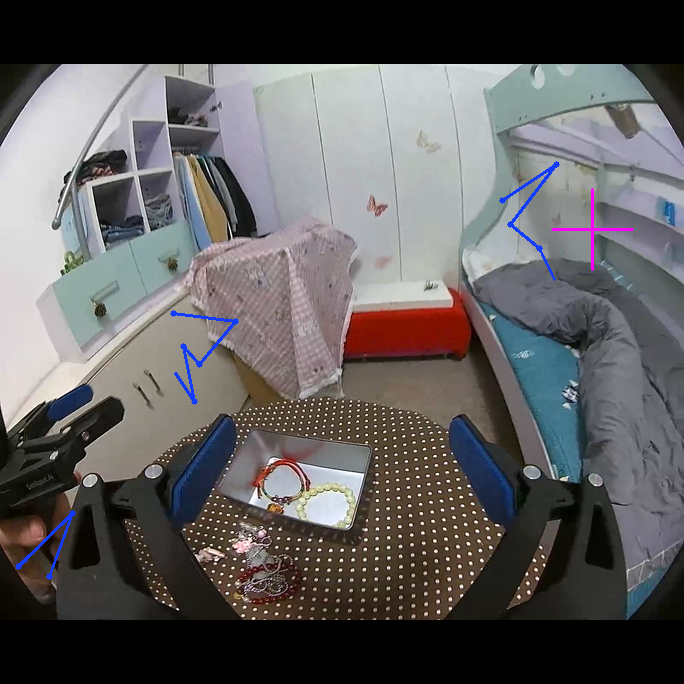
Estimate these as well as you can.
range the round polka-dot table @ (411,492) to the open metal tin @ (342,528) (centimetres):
11.0
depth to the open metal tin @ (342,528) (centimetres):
17.8
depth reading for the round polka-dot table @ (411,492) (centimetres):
25.5
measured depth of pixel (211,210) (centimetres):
105.3
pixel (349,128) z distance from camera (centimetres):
112.6
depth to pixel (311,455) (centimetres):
28.8
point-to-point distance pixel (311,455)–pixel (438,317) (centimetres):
120.2
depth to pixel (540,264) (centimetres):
107.1
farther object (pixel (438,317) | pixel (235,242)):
pixel (438,317)
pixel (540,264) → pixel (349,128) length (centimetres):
129.4
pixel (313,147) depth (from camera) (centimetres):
121.7
